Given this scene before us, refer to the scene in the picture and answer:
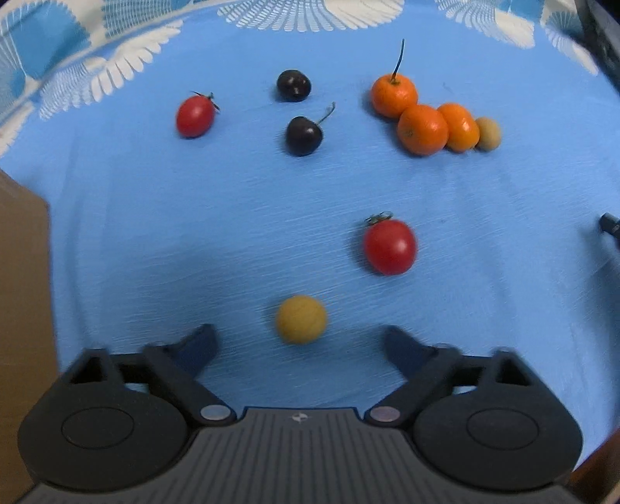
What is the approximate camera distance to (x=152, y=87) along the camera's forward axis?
0.711ft

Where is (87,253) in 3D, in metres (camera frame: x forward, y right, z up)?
(0.168, -0.157, 0.004)

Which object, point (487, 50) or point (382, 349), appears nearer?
point (382, 349)

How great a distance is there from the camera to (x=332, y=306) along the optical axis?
15.6cm

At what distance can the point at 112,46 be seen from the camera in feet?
0.802

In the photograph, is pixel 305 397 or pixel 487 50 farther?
pixel 487 50

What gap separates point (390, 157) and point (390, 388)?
14.9 centimetres

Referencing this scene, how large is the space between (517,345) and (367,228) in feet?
0.414

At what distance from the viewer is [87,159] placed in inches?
7.76

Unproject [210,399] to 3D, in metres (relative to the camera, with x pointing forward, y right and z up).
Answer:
(0.065, -0.023, -0.036)

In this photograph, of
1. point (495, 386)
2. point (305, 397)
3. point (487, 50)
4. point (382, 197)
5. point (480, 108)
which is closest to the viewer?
point (495, 386)

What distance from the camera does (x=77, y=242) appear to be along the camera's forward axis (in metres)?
0.172

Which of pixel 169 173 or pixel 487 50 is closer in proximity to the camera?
pixel 169 173

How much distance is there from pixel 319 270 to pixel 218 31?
294mm

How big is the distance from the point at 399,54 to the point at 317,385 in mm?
298

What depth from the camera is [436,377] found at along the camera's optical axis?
0.240 feet

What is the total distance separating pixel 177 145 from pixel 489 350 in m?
0.258

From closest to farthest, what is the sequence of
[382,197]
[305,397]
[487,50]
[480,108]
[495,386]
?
[495,386] < [305,397] < [382,197] < [480,108] < [487,50]

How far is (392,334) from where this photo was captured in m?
0.129

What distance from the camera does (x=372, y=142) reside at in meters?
0.189

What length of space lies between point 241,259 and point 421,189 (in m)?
0.125

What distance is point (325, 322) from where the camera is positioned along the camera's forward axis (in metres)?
0.146

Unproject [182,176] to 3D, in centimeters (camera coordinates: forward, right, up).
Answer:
(18.5, -8.4, 5.8)
